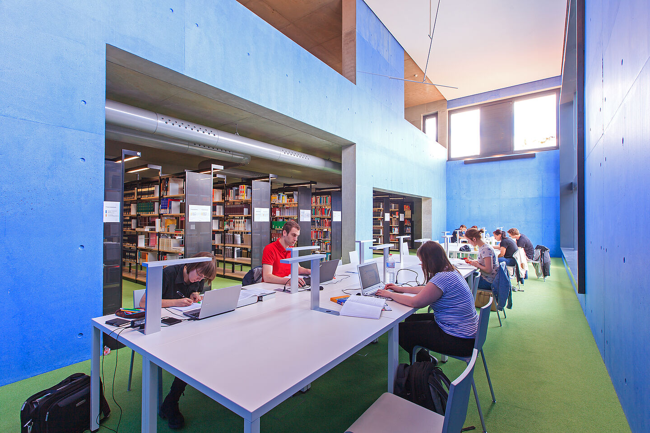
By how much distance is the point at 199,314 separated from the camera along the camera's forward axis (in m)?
2.04

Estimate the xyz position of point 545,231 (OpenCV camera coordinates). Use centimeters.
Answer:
(778, 54, 1084)

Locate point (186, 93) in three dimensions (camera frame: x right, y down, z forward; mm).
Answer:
(-1972, -1744, 4363)

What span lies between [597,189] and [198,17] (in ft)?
15.8

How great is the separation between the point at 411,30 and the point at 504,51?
3099mm

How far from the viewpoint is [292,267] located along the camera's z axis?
108 inches

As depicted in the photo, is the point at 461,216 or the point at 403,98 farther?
the point at 461,216

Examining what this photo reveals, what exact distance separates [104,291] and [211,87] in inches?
116

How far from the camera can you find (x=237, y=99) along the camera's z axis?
4258 millimetres

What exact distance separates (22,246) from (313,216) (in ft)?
23.7

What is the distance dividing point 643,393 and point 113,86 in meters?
5.82

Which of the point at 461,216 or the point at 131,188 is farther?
the point at 461,216

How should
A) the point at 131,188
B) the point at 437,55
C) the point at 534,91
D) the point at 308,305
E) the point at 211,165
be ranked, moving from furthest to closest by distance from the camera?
1. the point at 534,91
2. the point at 437,55
3. the point at 131,188
4. the point at 211,165
5. the point at 308,305

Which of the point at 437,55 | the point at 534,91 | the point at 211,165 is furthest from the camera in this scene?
the point at 534,91

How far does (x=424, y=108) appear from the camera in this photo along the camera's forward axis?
508 inches

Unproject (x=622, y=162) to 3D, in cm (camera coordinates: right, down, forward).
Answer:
(208, -38, 215)

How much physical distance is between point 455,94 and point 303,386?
12876 millimetres

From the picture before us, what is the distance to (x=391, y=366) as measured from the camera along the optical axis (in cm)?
197

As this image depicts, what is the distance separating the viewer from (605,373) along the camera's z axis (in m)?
2.78

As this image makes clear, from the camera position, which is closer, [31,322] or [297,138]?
[31,322]

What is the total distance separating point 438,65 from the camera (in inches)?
374

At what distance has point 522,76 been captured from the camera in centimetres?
1033

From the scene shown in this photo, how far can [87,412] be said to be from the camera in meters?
1.94
